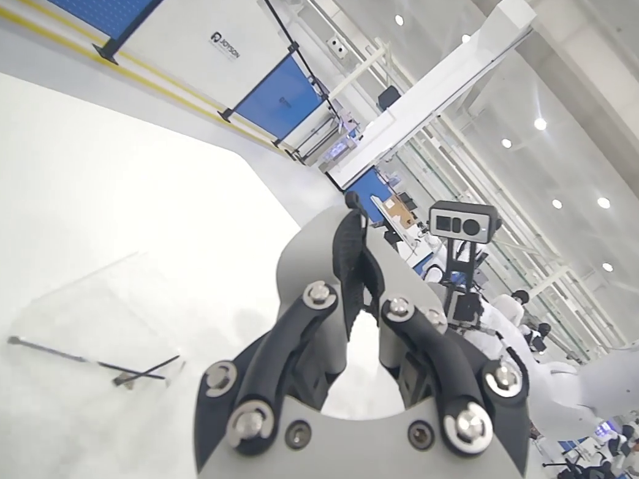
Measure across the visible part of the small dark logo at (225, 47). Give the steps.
True size ≈ 28.2 cm
Opposite edges: (212, 34), (236, 59)
Size in pixels = √((236 - 212)² + (59 - 34)²) = 35 px
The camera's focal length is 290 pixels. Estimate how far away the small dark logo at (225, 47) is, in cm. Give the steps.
Depth = focal length · true size / size in pixels = 290 · 28.2 / 35 = 233.7 cm
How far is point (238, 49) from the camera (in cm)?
254.2
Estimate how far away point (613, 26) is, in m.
2.902
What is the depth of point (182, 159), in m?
0.489
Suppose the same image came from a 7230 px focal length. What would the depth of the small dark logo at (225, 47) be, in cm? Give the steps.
Depth = focal length · true size / size in pixels = 7230 · 28.2 / 35 = 5825.3 cm
